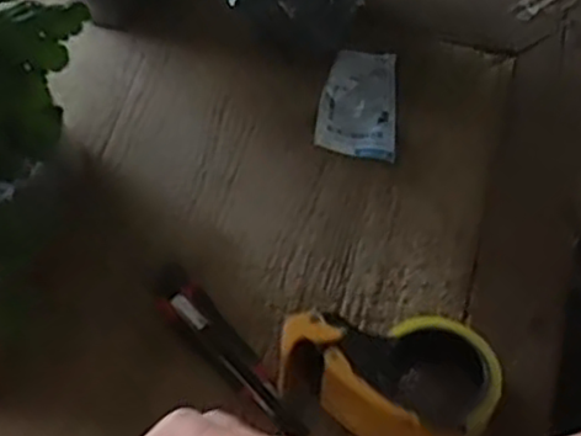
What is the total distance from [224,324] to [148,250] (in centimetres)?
10.0

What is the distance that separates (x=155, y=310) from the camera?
2.472ft

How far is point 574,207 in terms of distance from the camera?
30.68 inches

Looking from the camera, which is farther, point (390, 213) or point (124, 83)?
point (124, 83)

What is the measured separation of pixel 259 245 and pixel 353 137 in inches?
5.37

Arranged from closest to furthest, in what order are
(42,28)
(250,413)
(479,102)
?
(42,28) < (250,413) < (479,102)

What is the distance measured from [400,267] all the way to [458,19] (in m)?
0.26

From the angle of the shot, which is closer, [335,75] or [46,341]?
[46,341]

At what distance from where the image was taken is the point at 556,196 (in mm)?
785

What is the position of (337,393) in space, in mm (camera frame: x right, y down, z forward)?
(38, 138, 662)

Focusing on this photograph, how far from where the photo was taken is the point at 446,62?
0.81 m

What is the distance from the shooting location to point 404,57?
0.82 m

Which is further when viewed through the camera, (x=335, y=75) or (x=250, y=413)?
(x=335, y=75)

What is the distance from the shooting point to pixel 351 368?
65.0 centimetres

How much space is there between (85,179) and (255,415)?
265 mm

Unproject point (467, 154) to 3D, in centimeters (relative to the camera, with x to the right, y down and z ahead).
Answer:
(16.8, -6.0, 78.3)

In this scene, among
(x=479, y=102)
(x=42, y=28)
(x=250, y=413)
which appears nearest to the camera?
(x=42, y=28)

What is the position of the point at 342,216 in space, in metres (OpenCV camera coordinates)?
(0.049, -0.002, 0.781)

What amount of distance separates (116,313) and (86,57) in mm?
283

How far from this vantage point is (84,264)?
2.493ft

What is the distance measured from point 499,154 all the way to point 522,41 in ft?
0.42

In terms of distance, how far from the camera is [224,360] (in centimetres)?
73.6

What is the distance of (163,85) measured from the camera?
0.85m
